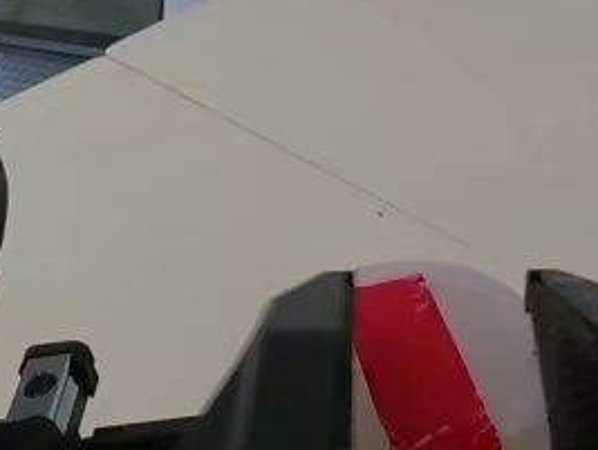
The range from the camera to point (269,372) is 3 inches.
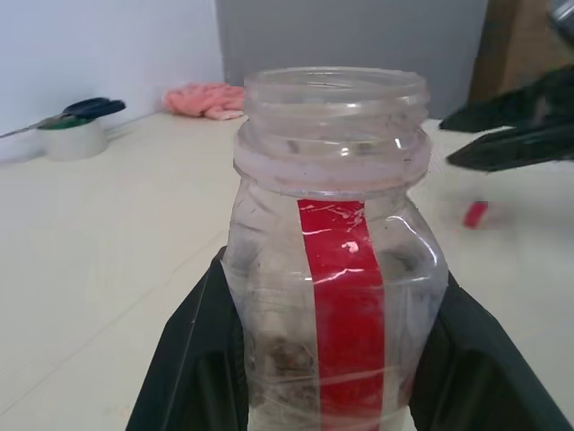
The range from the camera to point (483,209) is 13 inches.
